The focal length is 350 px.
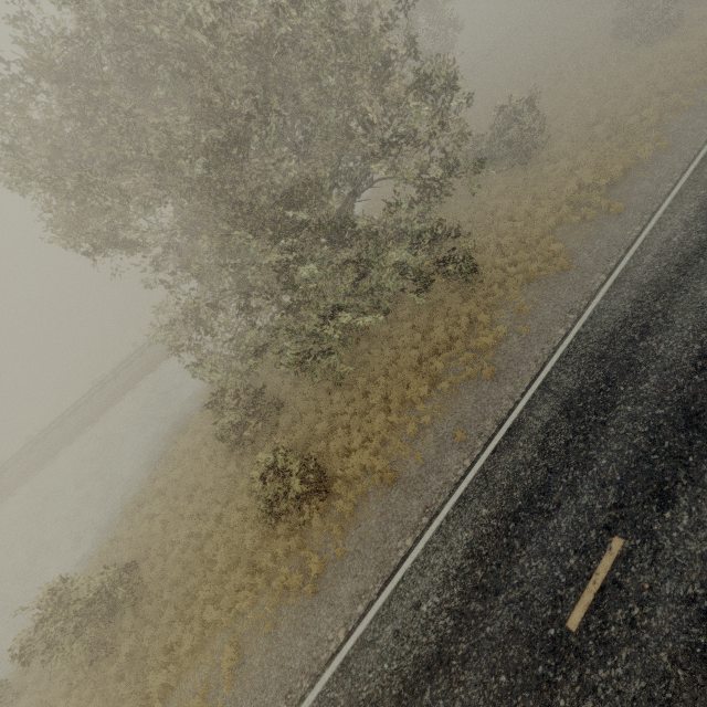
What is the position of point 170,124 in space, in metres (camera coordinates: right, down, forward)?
(-4.72, -5.92, 9.12)

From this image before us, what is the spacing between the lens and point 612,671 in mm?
6719

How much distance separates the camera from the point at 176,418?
2273 centimetres

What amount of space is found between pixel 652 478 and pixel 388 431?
7.73 m

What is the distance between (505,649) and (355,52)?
15144mm

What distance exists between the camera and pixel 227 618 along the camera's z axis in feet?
37.1

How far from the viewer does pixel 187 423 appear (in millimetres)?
21516

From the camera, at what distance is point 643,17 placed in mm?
26406

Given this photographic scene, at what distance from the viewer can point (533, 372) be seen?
1207cm

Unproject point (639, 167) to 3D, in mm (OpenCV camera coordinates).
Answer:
(13417, -8746, 16609)

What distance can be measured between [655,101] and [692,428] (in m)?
20.5

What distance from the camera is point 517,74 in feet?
113

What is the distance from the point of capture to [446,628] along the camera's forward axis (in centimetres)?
840

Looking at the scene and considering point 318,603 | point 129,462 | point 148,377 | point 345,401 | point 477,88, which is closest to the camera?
point 318,603

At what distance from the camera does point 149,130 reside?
10.2 m

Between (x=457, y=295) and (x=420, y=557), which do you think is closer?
(x=420, y=557)

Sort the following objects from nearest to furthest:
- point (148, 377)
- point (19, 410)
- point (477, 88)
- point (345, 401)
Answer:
point (345, 401), point (148, 377), point (477, 88), point (19, 410)

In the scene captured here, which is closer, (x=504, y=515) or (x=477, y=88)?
(x=504, y=515)

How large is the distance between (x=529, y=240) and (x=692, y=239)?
19.1 feet

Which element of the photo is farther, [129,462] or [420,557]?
[129,462]
